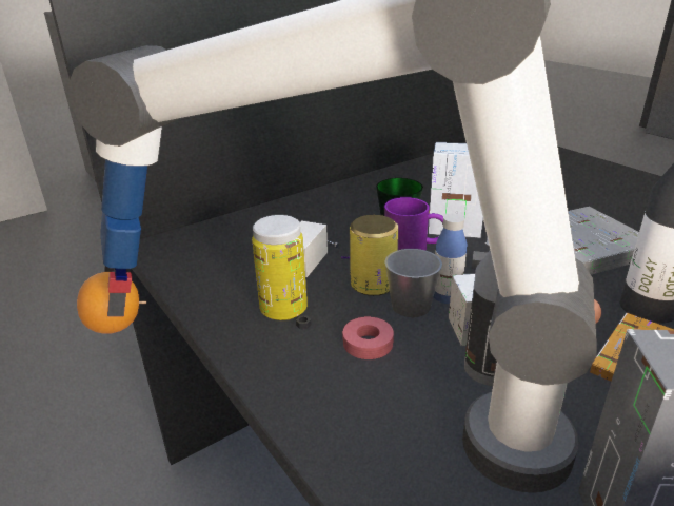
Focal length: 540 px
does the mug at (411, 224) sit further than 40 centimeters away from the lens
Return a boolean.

true

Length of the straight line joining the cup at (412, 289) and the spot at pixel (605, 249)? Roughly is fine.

about 37 centimeters

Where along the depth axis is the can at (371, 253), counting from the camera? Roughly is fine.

about 82 centimeters

